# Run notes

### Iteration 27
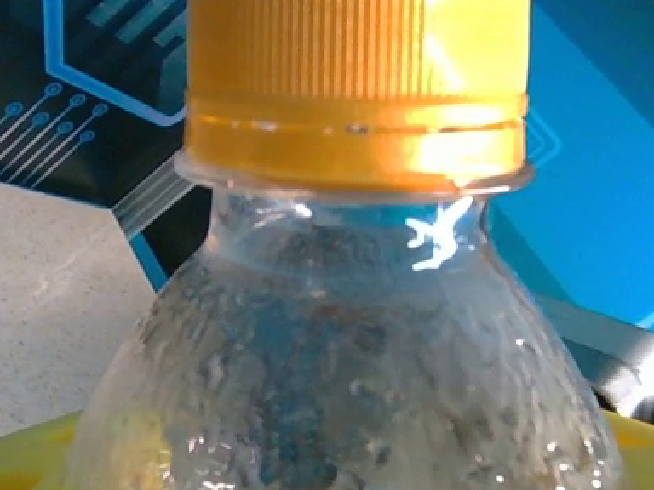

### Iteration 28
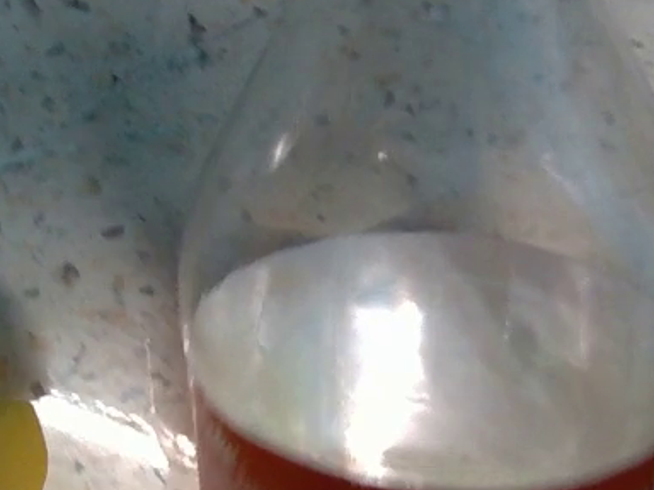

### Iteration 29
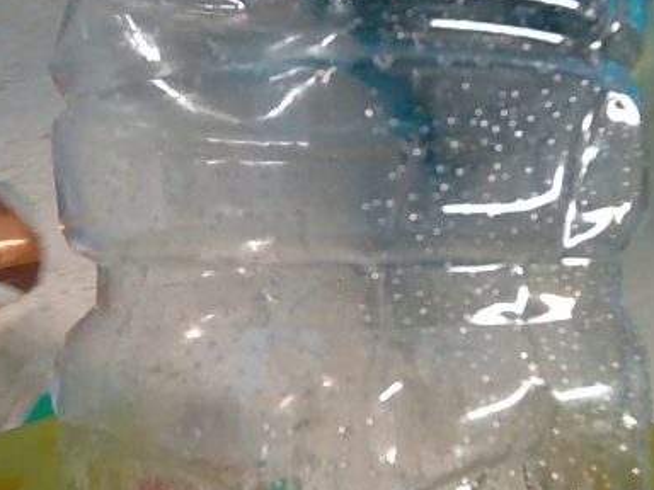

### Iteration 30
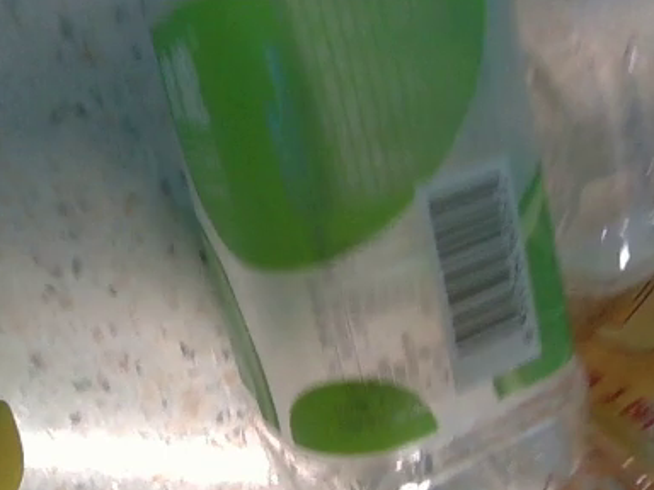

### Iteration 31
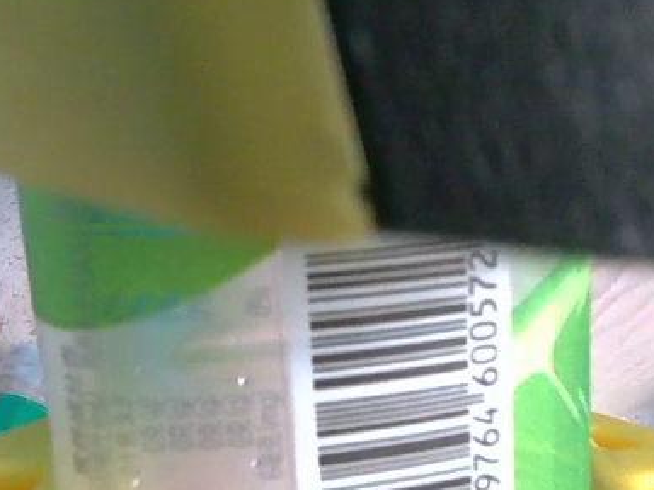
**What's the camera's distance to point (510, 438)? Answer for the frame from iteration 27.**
About 6.3 cm.

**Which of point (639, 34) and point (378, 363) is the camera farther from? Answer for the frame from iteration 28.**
That's point (639, 34).

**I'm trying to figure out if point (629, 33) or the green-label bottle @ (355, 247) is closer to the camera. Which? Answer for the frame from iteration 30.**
Should be the green-label bottle @ (355, 247).

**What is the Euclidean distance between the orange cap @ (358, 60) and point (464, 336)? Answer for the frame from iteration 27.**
Somewhere around 2.9 cm.

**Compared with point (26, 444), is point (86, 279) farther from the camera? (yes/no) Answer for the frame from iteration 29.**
yes

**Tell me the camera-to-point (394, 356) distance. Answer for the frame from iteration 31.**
5.1 cm or so.

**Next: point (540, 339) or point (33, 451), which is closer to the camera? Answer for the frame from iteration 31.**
I'd say point (540, 339).

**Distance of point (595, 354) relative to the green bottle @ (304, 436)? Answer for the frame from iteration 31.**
About 37.4 cm.

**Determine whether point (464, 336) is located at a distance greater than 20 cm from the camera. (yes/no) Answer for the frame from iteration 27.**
no

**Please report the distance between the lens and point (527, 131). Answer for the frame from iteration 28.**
Roughly 11.6 cm from the viewpoint.

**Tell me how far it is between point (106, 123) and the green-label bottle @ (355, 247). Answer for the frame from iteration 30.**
The distance is about 6.6 cm.

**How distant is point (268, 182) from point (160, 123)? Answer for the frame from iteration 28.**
approx 1.8 cm

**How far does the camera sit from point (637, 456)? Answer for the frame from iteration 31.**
Depth: 7.5 cm.

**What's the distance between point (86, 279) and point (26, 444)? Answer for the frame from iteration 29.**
That's roughly 30.7 cm.

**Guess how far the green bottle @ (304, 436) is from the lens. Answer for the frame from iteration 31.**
The camera is 5.1 cm from the green bottle @ (304, 436).

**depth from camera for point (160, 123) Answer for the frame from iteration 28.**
9.6 cm or so.

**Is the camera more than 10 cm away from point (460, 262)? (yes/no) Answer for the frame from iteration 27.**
no

